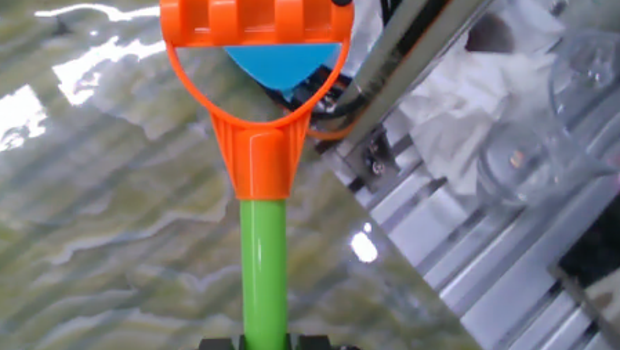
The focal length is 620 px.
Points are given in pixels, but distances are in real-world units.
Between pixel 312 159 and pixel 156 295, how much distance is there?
0.154m

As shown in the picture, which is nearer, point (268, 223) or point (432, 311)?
point (268, 223)

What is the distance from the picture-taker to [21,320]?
0.411 meters

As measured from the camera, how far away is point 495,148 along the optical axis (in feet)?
1.641

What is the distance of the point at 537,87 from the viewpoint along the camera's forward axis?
478 millimetres

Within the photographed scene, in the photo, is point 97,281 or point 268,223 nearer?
point 268,223

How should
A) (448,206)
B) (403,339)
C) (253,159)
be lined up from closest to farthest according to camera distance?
(253,159) < (403,339) < (448,206)

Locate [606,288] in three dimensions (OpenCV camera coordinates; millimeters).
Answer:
(227, 87, 493)

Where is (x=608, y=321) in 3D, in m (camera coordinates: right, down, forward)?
(0.225, 0.111, 0.487)

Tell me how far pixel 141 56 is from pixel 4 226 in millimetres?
160

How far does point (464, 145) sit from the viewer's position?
1.611 ft

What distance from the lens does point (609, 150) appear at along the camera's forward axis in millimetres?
453

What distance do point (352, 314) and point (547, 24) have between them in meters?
0.307

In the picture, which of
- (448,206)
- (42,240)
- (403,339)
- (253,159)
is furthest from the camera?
(448,206)

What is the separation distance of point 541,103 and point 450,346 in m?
0.190

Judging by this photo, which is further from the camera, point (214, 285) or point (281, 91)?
point (281, 91)

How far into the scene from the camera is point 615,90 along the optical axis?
0.442 m

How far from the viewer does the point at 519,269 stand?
0.493 meters

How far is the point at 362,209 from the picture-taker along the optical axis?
479 mm

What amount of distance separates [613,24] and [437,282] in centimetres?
28.2

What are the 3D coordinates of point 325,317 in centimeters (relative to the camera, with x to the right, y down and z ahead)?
(1.1, 10.3, 45.2)

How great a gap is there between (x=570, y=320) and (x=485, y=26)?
24.4 cm

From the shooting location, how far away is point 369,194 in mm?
485
